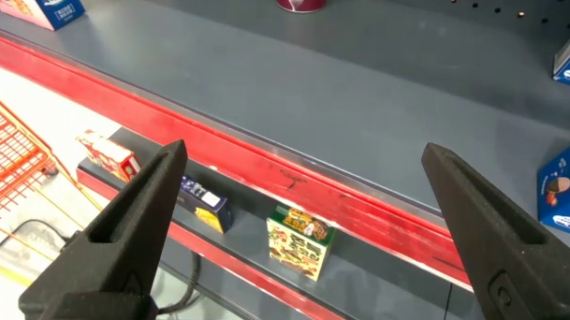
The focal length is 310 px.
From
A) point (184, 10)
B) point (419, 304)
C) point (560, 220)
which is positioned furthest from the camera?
point (419, 304)

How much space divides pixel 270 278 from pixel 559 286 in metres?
0.556

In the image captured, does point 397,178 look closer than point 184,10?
Yes

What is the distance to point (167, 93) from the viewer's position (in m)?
0.303

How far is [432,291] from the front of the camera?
1.783 feet

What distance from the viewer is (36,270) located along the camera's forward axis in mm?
1045

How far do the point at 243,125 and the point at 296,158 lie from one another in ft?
0.192

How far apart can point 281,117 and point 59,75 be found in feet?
0.813

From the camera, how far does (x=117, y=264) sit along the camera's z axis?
71mm

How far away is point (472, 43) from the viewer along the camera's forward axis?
0.356 m

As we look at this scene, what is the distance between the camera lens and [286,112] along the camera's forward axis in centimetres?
29.2

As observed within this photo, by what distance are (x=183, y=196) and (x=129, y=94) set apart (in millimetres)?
345

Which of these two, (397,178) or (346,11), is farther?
(346,11)

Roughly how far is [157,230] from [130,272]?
0.019m

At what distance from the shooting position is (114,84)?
1.024 ft

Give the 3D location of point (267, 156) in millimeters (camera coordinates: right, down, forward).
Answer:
(-15, -3, 270)

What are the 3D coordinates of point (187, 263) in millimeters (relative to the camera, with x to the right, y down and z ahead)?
(-289, 311, 922)

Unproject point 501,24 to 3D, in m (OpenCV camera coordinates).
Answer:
(0.262, -0.164, 0.370)

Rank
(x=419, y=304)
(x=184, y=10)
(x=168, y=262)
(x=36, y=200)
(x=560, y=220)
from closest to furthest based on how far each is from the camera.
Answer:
(x=560, y=220), (x=184, y=10), (x=419, y=304), (x=168, y=262), (x=36, y=200)

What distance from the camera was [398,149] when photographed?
269 millimetres

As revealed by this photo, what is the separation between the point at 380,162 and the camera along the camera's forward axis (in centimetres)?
26.0
